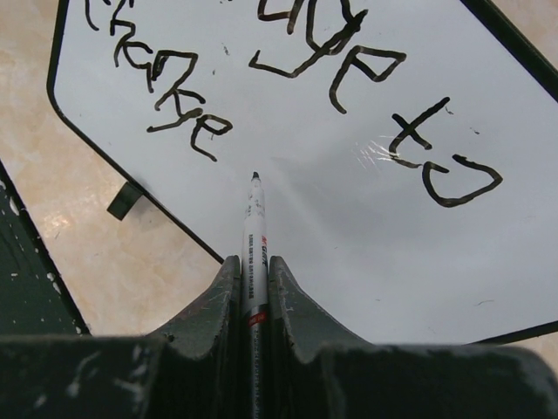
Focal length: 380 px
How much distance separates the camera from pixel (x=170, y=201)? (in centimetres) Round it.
26 cm
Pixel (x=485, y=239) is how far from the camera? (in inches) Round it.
7 in
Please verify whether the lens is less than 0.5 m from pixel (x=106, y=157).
yes
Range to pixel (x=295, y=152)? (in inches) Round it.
8 in
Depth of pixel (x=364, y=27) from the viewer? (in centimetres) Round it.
15 cm
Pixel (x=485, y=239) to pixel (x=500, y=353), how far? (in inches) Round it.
6 in
